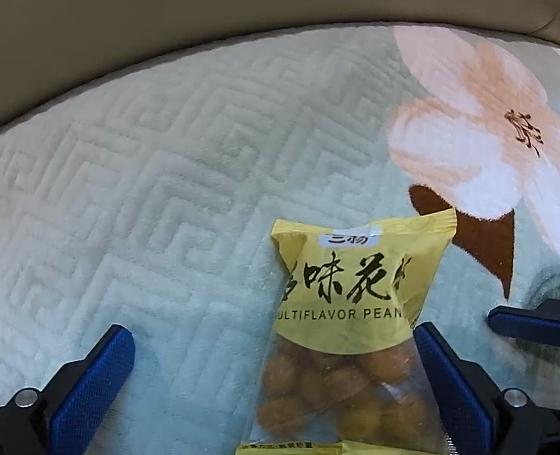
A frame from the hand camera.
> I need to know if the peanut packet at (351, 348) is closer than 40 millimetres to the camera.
No
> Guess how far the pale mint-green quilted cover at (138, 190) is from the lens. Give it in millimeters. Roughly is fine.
118
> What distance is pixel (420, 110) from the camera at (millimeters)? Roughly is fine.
157
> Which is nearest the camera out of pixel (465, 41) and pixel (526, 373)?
pixel (526, 373)
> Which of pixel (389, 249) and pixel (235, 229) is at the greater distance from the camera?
pixel (235, 229)
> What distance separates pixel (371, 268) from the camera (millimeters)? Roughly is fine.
94
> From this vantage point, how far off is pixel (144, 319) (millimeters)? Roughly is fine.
102
